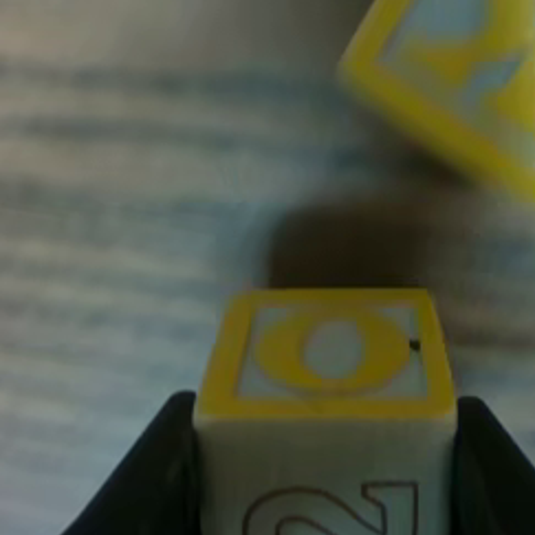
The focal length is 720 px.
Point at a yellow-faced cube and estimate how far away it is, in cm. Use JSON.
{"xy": [324, 408], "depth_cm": 7.9}
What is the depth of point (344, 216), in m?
0.112
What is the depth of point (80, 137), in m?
0.116
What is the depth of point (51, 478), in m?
0.125
